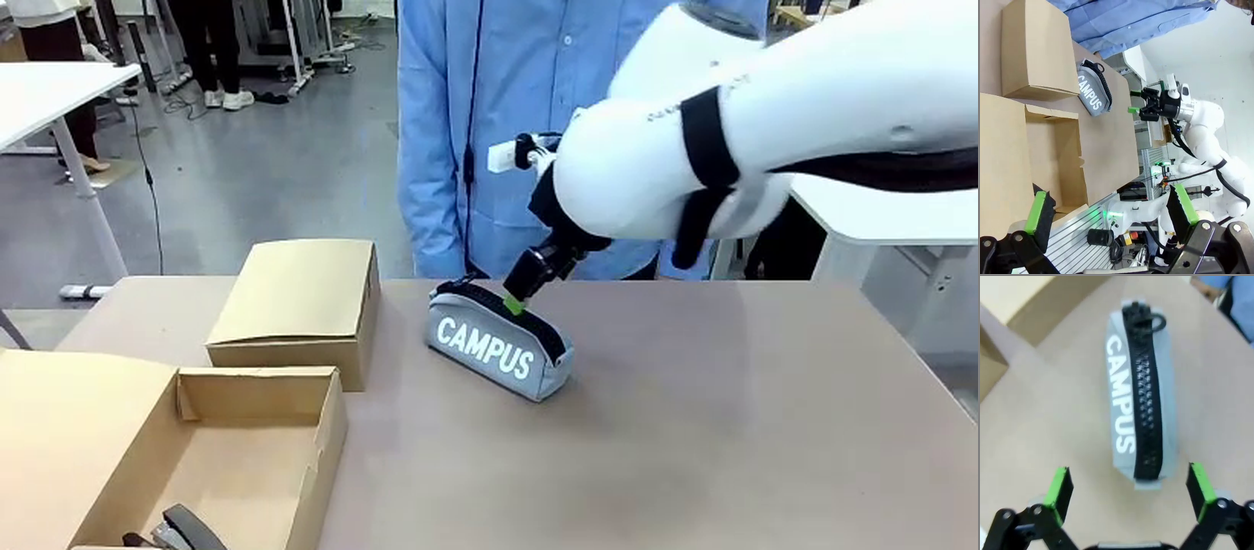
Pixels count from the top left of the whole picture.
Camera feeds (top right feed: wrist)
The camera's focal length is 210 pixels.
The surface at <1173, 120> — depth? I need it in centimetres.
Around 72.1 cm
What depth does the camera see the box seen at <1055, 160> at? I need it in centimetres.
Around 53.7 cm
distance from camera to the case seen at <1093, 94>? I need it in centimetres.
Around 71.8 cm
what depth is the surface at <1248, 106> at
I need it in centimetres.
Around 344.1 cm
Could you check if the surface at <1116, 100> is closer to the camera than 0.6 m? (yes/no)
No
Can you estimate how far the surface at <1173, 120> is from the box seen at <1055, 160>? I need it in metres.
Around 0.427 m
